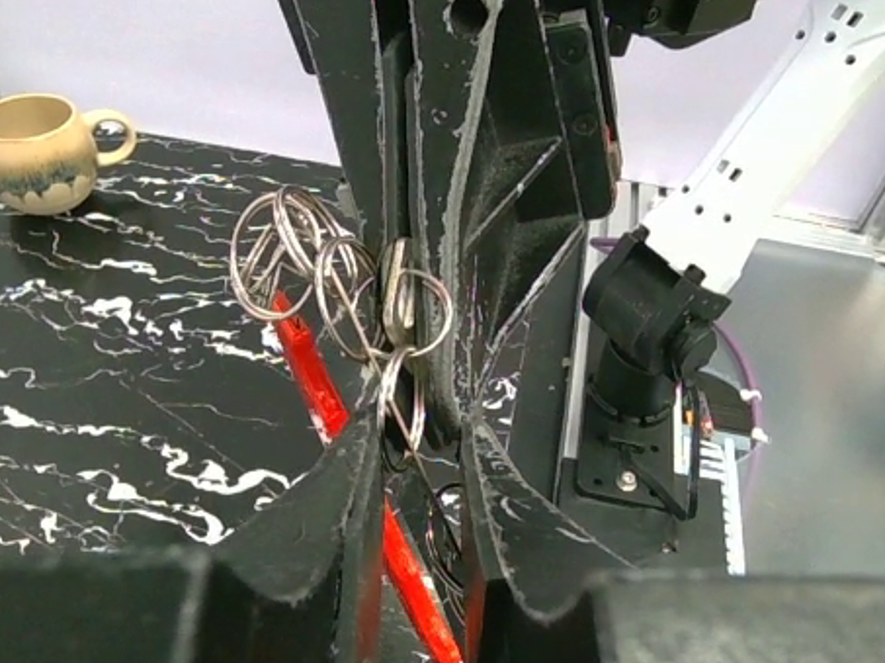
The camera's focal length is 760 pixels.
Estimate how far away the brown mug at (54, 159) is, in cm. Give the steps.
Actual size ≈ 10.9 cm
Edges: (54, 96), (54, 214)
Apparent size = 214 − 96 = 118 px
Distance from the camera = focal length × actual size ÷ apparent size = 760 × 10.9 ÷ 118 = 70.2 cm
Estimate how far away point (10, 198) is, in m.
0.686
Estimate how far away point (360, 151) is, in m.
0.155
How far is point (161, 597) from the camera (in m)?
0.038
